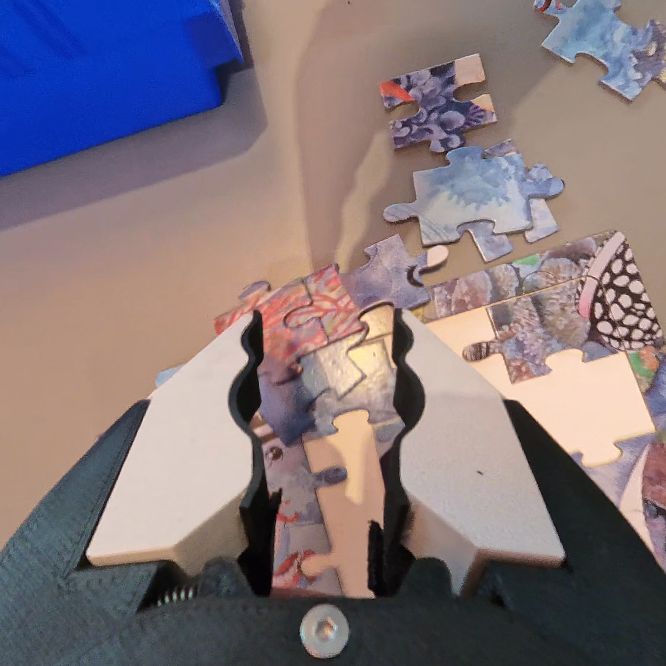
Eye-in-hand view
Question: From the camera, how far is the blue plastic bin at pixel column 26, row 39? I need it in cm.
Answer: Somewhere near 14.2 centimeters.

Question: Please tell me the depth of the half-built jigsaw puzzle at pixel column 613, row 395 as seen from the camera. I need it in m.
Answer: 0.162 meters from the camera.

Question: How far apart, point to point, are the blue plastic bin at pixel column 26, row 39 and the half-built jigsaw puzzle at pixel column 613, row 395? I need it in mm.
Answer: Close to 255 millimeters.

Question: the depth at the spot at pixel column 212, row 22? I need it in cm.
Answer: It's 15.5 centimeters away.

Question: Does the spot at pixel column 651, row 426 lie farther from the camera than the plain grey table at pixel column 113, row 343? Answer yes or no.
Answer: no

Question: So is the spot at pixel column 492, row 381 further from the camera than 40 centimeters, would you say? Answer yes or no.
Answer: no

